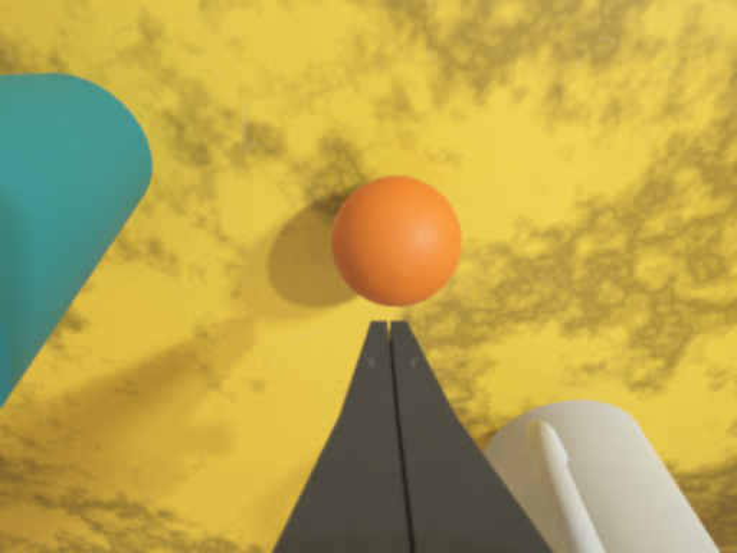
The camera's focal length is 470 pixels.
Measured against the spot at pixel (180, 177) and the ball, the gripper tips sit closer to the ball.
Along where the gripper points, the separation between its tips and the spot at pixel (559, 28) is 6 cm.
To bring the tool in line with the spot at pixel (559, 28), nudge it right.
